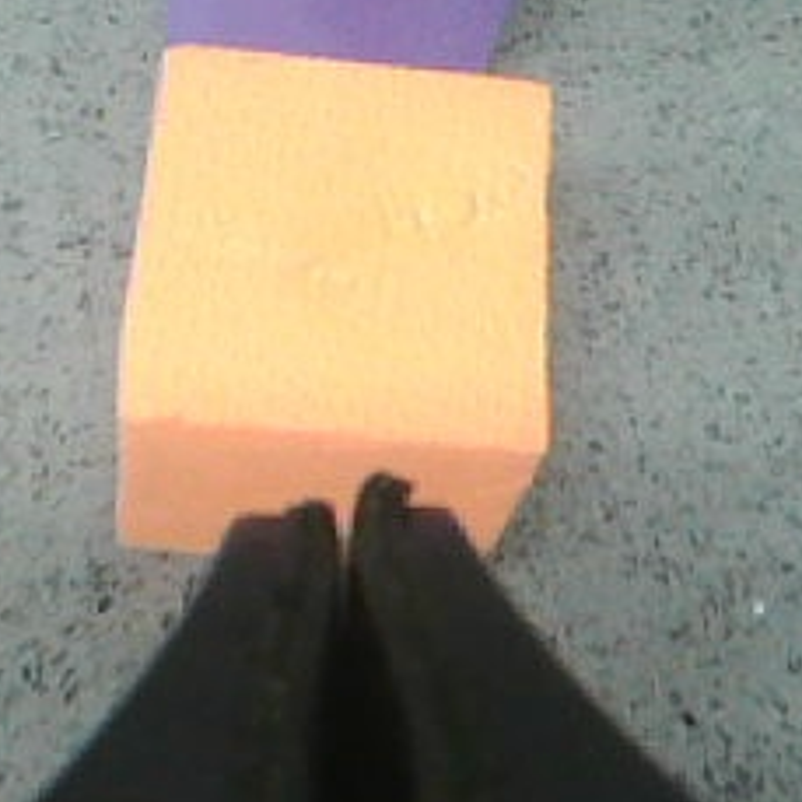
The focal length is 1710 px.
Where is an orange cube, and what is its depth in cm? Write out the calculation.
Pixel: (341, 250)
Edge pixels: (127, 299), (544, 299)
Span in the image = 544 - 127 = 417 px
True span ≈ 5.9 cm
Distance = focal length * true span / span in the image = 1710 * 5.9 / 417 = 24.2 cm
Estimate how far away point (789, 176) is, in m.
0.330
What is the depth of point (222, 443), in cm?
23.8
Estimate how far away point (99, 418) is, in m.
0.295
